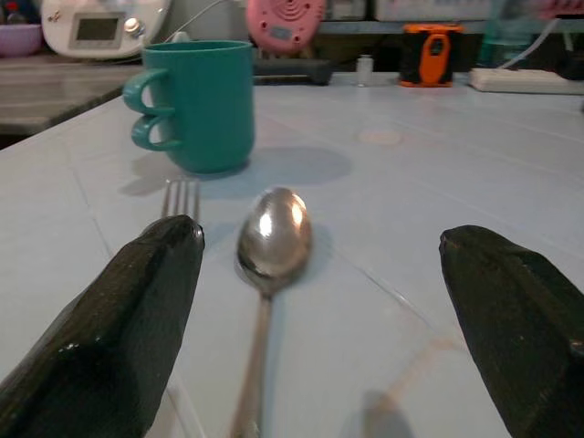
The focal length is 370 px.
Q: Depth reading at the point at (41, 289)?
A: 18.4 cm
Q: Is the point at (365, 222) more distant from the camera than 30 cm?
A: no
Q: In terms of distance to the camera, which is greater: the point at (320, 338) or the point at (225, 98)?
A: the point at (225, 98)
Q: What is the distance between the camera and the point at (401, 148)?
A: 34.3 cm
Q: Estimate, in the real 3D scene, the distance from the point at (225, 98) to the point at (41, 289).
A: 16.3 cm
Q: The point at (540, 370) — depth?
A: 6.1 cm
Q: How far apart, point to point, are the point at (540, 370) and the point at (320, 338)?
A: 10.3 cm
Q: What distance separates the point at (141, 242) from the camera?
A: 7.8 cm
